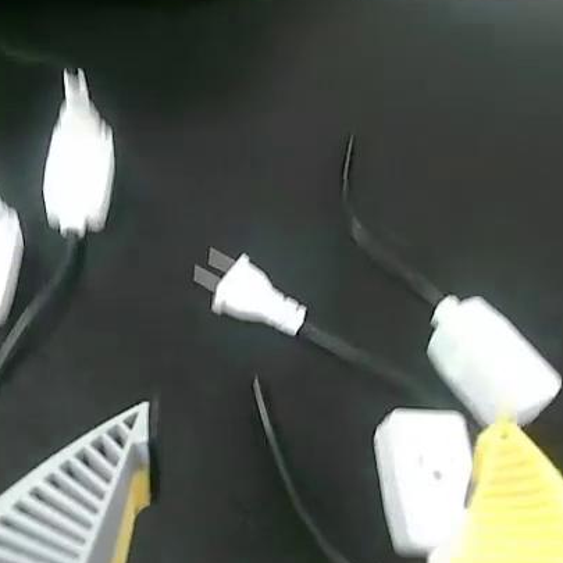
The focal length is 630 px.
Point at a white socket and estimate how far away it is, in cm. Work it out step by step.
Location: (421, 477)
Edges: (417, 409), (436, 547)
Apparent size = √((436 − 417)² + (547 − 409)²) = 139 px
Real size ≈ 4.8 cm
Depth = focal length × real size / apparent size = 630 × 4.8 / 139 = 21.8 cm
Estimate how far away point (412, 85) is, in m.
0.363
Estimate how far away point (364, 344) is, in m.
0.273
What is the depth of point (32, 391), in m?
0.252
